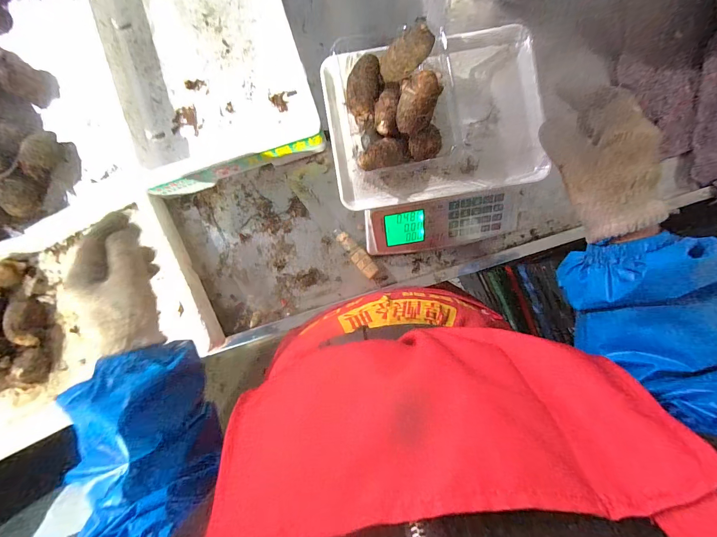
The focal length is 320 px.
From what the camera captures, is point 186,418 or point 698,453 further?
point 186,418

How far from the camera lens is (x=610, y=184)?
0.881ft

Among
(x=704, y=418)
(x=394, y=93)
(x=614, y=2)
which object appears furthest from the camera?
(x=614, y=2)

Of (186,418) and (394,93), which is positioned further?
(394,93)

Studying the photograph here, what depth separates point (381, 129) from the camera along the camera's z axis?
0.398 meters

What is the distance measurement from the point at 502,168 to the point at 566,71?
0.256 metres

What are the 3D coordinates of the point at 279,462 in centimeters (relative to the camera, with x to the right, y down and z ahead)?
(-4.8, 11.7, 19.3)

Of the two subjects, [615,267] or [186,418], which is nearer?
[615,267]

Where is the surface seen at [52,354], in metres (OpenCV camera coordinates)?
(-0.488, 0.138, 0.510)

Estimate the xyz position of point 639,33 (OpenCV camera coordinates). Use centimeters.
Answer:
(40.5, -33.9, 46.2)

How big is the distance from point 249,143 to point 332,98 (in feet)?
0.539

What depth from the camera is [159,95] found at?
1.651 feet

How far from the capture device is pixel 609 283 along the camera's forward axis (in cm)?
27.7

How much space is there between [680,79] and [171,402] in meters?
0.790

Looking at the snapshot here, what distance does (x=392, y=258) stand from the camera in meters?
0.519

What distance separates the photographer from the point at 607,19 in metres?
0.472

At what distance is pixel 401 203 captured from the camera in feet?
1.403

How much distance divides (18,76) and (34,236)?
0.240 meters

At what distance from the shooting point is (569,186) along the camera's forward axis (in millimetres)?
281

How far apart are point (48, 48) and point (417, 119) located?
579mm

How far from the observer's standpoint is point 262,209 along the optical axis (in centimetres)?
52.5

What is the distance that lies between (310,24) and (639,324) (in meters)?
0.592

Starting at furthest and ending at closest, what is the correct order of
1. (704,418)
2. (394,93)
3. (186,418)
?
(394,93) → (186,418) → (704,418)
